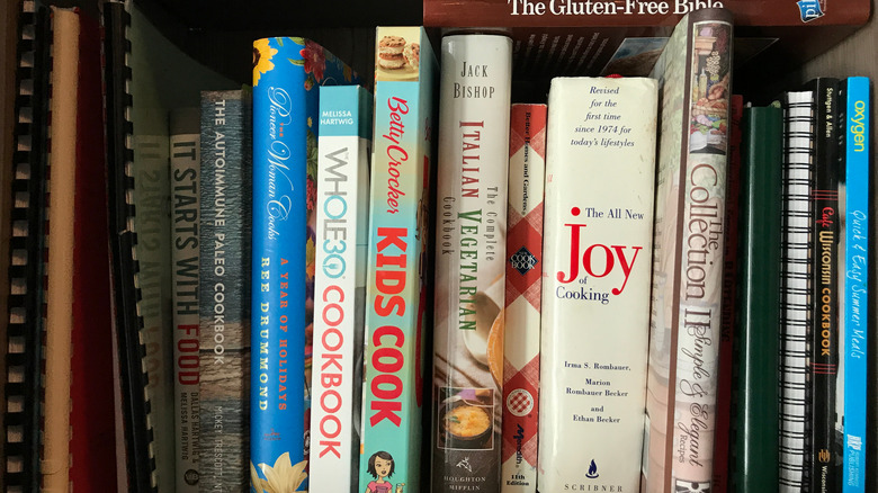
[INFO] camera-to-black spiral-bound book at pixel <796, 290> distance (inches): 16.9
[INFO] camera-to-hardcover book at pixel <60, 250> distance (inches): 16.4
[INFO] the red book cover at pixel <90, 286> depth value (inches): 17.4
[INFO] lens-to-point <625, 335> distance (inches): 17.0
